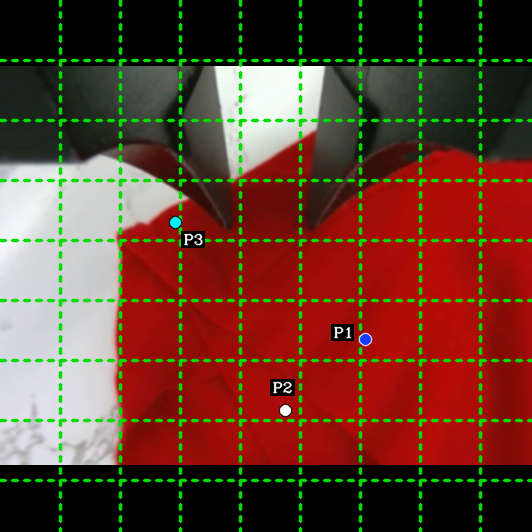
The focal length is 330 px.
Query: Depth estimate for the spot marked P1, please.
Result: About 13.0 cm.
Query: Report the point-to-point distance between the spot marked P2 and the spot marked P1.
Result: About 4.3 cm.
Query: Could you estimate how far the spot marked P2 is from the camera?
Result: About 12.9 cm.
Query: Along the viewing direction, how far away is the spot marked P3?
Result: About 16.3 cm.
